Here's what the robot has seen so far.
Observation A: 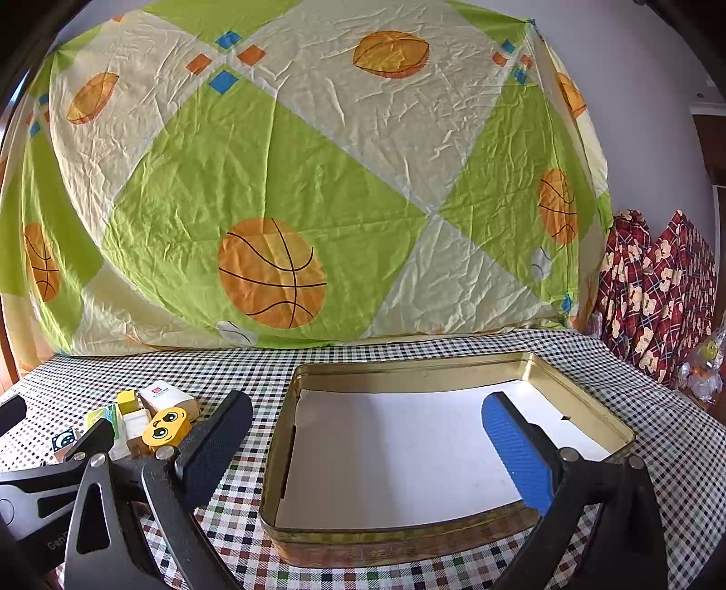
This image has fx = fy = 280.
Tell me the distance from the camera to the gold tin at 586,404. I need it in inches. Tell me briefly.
Roughly 8.0 inches from the viewpoint.
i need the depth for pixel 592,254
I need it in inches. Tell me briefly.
Somewhere near 20.8 inches.
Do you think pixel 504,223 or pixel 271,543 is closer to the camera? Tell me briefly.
Going with pixel 271,543.
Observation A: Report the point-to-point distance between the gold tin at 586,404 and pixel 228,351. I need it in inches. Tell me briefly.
19.4 inches
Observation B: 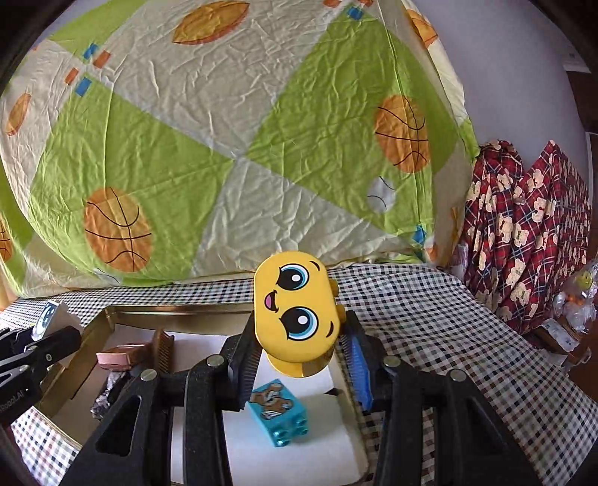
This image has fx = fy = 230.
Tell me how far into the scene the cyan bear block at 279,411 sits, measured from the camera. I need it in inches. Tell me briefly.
Somewhere near 5.1 inches.
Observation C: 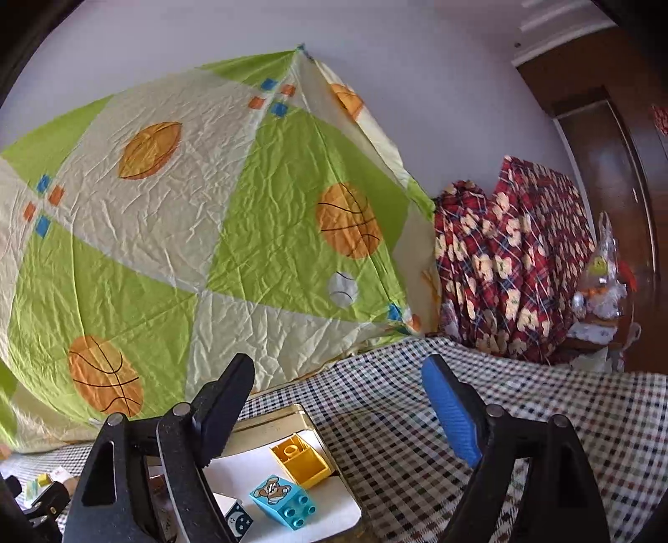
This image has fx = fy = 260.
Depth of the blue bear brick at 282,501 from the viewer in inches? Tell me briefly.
5.4 inches.
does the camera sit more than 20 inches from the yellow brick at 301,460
no
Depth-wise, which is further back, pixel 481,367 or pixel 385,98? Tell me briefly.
It would be pixel 385,98.
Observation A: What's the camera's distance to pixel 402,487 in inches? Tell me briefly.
Estimated at 7.2 inches.
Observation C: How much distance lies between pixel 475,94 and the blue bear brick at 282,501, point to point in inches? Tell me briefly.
That's roughly 53.4 inches.
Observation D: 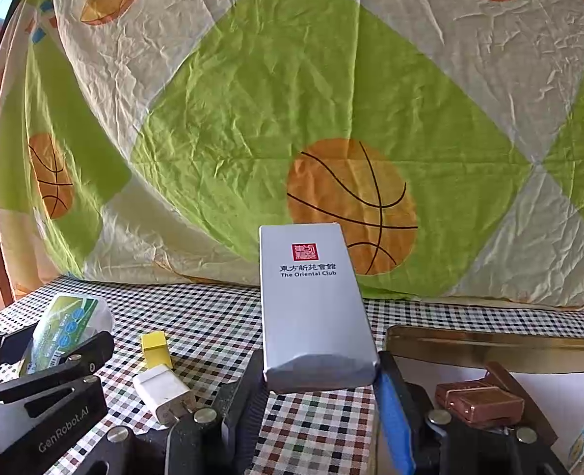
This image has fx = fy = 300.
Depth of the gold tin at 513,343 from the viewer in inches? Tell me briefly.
Somewhere near 8.2 inches.
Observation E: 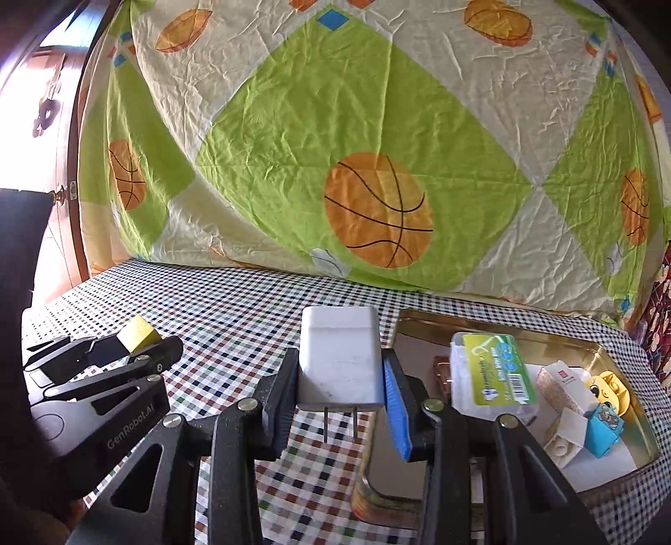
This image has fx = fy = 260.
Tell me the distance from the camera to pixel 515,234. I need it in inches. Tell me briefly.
Estimated at 12.3 inches.
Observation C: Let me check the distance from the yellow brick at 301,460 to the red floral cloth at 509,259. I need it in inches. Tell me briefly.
About 24.8 inches apart.
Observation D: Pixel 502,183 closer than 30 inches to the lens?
yes
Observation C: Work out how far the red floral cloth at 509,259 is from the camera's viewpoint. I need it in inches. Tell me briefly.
Looks like 21.3 inches.
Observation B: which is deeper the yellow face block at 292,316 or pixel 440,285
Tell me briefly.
Pixel 440,285 is more distant.
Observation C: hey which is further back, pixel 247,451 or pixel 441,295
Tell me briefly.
Pixel 441,295 is further.
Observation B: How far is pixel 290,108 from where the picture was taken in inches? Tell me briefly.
It's about 12.3 inches away.
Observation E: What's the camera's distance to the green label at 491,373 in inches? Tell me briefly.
The depth is 5.3 inches.
